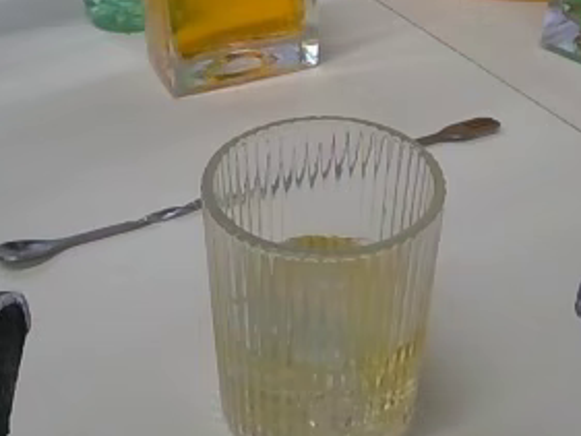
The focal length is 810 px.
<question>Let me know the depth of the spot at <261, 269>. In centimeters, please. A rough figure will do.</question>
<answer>21</answer>
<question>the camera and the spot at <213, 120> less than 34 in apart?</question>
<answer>Yep</answer>
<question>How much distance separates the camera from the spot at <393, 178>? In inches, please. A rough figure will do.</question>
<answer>10</answer>
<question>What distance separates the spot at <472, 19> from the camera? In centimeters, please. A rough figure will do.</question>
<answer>53</answer>
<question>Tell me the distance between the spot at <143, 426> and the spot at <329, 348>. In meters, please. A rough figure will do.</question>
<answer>0.09</answer>
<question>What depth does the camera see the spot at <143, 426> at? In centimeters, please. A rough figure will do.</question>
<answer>27</answer>
